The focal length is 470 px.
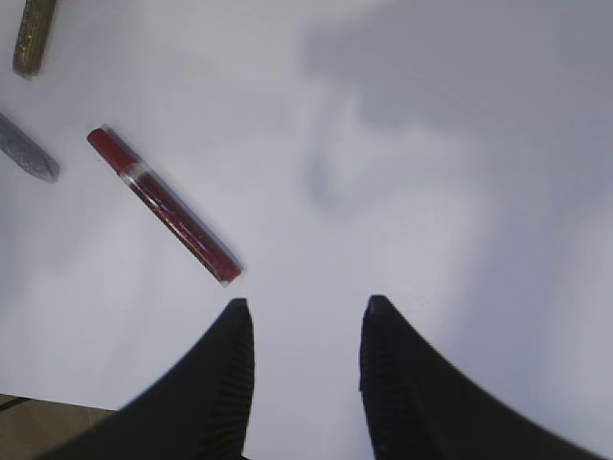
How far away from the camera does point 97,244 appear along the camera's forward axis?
330 mm

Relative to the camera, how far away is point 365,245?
10.82 inches

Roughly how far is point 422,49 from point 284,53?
7.6 cm

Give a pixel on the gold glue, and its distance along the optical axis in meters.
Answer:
(34,33), 0.302 meters

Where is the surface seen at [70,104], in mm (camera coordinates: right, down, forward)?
(-158, -71, 315)

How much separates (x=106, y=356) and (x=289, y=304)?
0.15m

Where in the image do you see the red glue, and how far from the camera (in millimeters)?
(165, 205), 297 millimeters

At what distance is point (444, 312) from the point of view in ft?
0.88

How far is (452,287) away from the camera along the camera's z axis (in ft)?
0.87

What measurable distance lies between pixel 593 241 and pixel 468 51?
0.12 m

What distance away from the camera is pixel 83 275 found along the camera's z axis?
0.34 m

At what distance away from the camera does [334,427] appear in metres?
0.30

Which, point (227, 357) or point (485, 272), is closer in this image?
point (227, 357)

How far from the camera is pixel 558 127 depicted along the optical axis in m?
0.23

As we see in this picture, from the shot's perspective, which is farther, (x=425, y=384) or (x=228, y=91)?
(x=228, y=91)

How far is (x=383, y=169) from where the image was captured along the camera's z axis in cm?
26.3

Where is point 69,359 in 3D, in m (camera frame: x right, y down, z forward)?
(-0.181, 0.112, 0.358)

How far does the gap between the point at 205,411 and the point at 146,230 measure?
0.26 metres

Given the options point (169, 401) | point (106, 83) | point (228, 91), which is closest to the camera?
point (169, 401)
